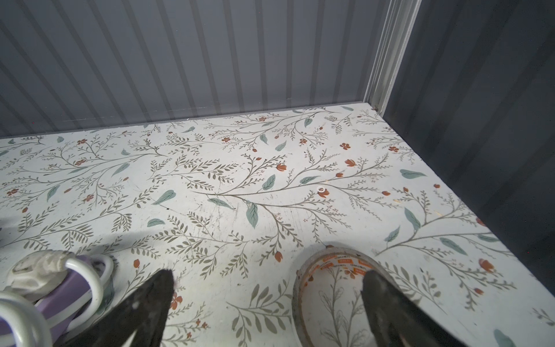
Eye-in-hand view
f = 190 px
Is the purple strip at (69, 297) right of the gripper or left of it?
Left
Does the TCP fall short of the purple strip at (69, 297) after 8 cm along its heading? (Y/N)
N
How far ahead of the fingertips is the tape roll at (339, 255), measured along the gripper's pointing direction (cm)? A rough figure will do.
7 cm
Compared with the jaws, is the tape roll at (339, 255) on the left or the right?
Right
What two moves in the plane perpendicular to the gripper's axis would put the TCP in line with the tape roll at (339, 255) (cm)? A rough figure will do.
Right by 7 cm, then down by 6 cm
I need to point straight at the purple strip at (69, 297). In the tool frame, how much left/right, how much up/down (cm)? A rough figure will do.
Left by 17 cm, then down by 7 cm
